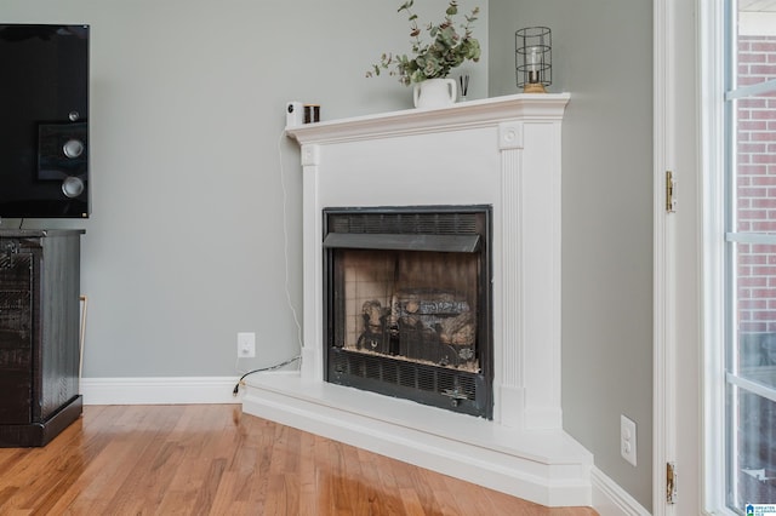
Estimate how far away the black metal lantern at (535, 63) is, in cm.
261.9
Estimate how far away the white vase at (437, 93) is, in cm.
291.0
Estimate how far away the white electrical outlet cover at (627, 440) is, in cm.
197.3
